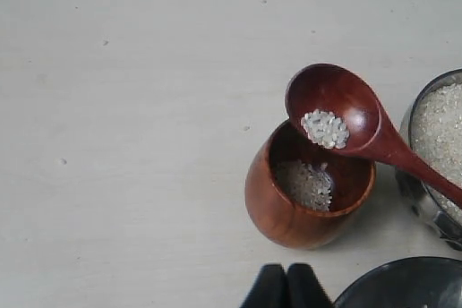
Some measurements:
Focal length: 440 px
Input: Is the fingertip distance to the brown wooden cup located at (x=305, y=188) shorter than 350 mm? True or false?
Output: True.
